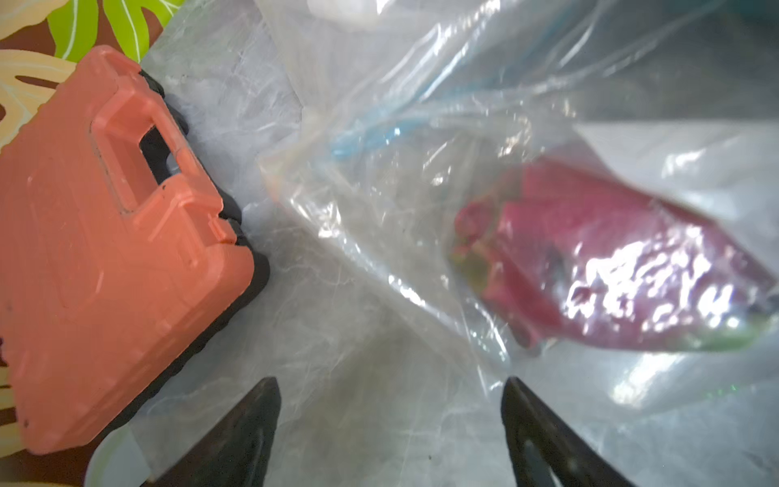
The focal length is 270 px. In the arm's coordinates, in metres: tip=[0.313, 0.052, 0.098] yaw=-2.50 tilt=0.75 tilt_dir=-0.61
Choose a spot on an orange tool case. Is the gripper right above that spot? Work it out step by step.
Orange tool case: pixel (131, 266)
Where the gripper would land: (427, 354)
Error right in the image ≈ -0.190 m
Error up in the image ≈ 0.056 m
Image right, in the arm's axes = (cos(yaw), sin(yaw)) = (cos(-2.50), sin(-2.50)) = (-0.801, -0.598)
Image up, in the arm's axes = (-sin(yaw), cos(yaw)) = (0.598, -0.801)
Move = error right × image right + error up × image up = -0.190 × (-0.801, -0.598) + 0.056 × (0.598, -0.801) = (0.186, 0.069) m
New position = tip + move = (0.313, 0.052) + (0.186, 0.069) = (0.499, 0.121) m
Length of the move = √(0.186² + 0.069²) = 0.198 m
Lined up (within 0.02 m)? 0.198 ≥ 0.02, so no
